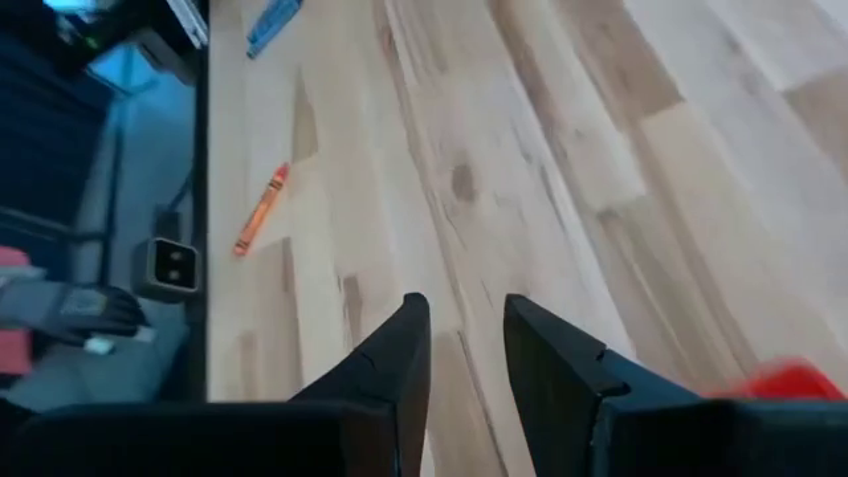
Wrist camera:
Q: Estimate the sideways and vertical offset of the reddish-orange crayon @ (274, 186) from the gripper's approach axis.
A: Left by 154 millimetres / down by 36 millimetres.
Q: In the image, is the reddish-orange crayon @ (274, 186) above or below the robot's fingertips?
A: Above.
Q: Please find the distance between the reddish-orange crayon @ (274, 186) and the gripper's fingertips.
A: About 322 millimetres.
